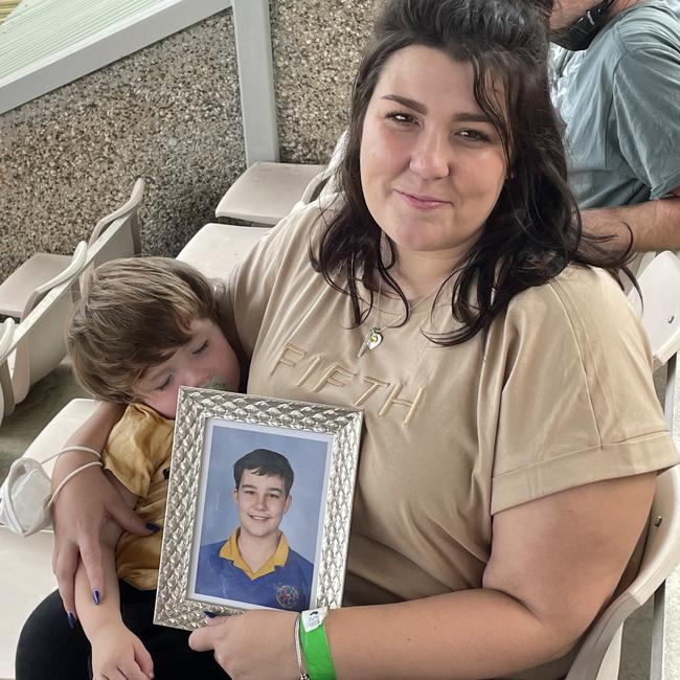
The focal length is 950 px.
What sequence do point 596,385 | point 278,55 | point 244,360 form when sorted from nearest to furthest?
point 596,385 < point 244,360 < point 278,55

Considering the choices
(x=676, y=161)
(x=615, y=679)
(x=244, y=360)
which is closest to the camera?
(x=615, y=679)

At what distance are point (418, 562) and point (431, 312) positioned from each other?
0.36 metres

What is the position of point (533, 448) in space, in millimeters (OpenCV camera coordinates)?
(247, 138, 1210)

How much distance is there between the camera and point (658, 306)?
1.90 m

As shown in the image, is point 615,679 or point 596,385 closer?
point 596,385

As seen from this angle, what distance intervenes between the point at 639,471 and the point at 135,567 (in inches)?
34.1

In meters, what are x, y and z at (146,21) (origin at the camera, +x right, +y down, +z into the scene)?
(-0.74, -1.23, 3.65)

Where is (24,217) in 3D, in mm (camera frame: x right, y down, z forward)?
(-1329, -518, 3990)

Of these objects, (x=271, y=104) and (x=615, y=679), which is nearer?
(x=615, y=679)

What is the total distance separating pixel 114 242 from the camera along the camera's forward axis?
11.3 feet

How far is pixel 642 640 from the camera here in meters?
2.39

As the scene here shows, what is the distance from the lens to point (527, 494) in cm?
120

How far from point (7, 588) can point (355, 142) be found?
1.19 metres

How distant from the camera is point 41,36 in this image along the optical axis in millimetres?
3836

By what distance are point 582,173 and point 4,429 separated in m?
2.21

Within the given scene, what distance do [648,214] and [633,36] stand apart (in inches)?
16.3

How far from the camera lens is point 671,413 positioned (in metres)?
1.63

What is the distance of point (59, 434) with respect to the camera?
7.74 feet

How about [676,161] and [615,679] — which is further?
[676,161]

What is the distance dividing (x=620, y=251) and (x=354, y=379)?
1.50ft

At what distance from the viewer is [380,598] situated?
4.62 ft

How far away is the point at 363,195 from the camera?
60.7 inches
